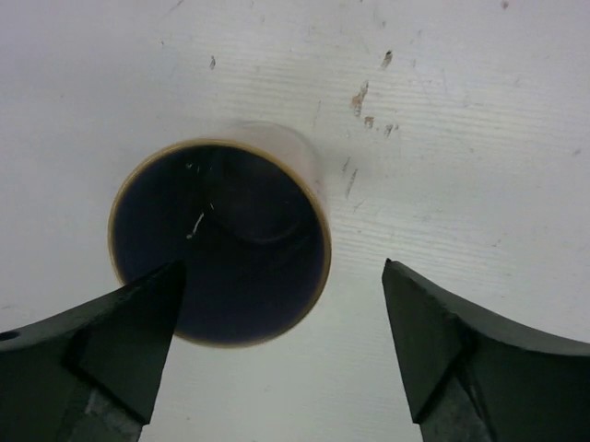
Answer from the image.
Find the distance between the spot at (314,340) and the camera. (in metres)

approximately 0.28m

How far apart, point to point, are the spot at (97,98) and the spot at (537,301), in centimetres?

approximately 34cm

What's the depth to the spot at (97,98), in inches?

approximately 9in

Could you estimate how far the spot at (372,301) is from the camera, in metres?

approximately 0.27m

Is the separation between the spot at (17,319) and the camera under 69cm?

yes

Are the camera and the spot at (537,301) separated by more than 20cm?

yes

